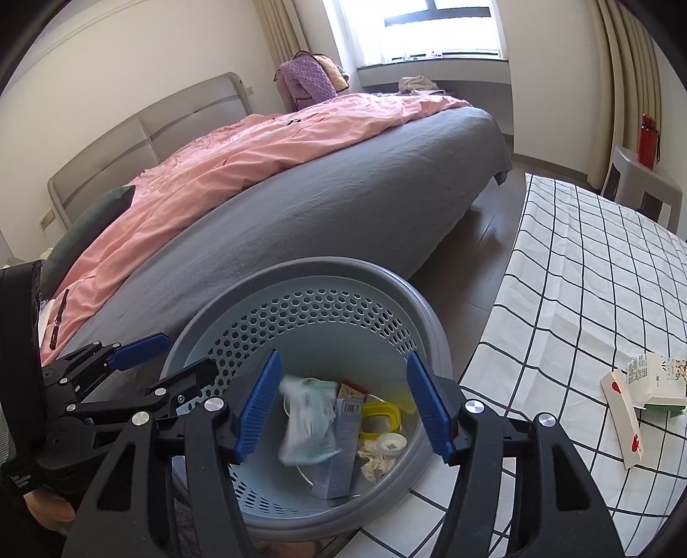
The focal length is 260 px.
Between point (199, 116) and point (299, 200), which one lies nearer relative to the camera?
point (299, 200)

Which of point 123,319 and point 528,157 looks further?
point 528,157

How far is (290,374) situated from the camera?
371mm

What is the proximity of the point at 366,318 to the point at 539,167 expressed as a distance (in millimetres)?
1938

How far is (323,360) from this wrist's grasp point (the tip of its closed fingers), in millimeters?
252

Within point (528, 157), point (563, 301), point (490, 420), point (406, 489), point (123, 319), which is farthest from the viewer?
point (528, 157)

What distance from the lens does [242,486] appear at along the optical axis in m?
0.19

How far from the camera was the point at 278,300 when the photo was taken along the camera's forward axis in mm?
306

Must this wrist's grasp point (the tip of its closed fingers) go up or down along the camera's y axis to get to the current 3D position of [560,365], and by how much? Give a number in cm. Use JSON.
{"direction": "down", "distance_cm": 2.4}

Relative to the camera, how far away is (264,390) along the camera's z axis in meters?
0.10

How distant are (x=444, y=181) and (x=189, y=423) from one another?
664 mm

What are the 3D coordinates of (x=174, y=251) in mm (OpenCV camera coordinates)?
(-267, -57, 352)

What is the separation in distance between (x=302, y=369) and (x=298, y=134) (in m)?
0.48

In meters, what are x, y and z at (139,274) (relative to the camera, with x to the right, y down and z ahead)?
(-0.335, -0.022, 0.337)

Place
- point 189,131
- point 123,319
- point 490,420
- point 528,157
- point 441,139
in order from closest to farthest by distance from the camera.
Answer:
point 490,420, point 123,319, point 441,139, point 528,157, point 189,131

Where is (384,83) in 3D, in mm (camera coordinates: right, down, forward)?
(373, -1852, 1843)

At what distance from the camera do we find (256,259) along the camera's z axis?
1.110ft

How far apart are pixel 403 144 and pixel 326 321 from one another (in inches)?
16.59

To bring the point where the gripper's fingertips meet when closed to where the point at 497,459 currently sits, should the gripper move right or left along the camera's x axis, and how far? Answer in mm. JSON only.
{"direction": "right", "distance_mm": 39}

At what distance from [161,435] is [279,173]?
48.9 cm

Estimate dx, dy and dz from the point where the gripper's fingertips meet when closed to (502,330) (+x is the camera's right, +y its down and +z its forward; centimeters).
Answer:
(12.3, -0.3, 4.9)

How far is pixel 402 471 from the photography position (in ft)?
0.38

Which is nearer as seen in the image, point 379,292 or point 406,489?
point 406,489

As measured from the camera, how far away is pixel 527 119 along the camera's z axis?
1.16m

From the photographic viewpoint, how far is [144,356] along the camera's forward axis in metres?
0.16

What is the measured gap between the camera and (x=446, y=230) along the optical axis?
66.0cm

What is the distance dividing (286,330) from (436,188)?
0.46 meters
